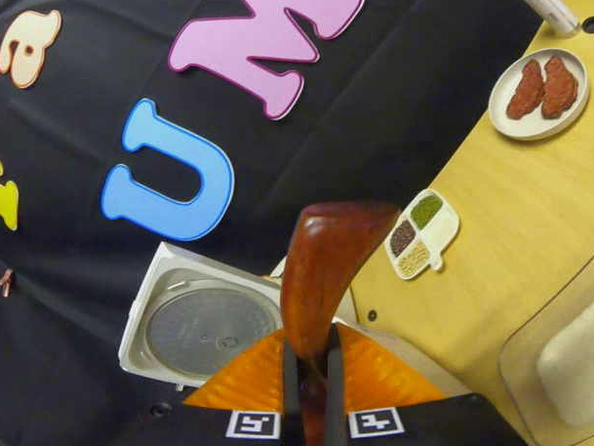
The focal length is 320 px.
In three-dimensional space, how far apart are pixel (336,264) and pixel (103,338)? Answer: 92.6 centimeters
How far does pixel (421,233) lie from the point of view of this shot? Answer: 53.7 centimeters
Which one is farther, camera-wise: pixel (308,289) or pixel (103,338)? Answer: pixel (103,338)
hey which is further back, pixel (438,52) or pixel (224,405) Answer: pixel (438,52)
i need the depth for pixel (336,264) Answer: 9.5 centimeters
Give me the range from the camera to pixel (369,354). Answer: 11.1 centimeters
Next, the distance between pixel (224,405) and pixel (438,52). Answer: 71.9 centimeters
